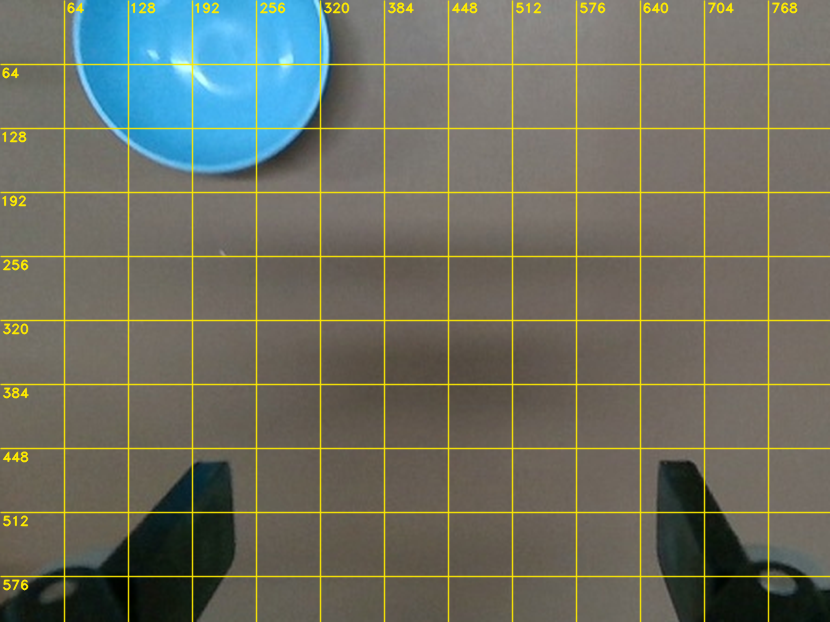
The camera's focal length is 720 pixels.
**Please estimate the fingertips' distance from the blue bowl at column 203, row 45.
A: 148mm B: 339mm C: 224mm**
B

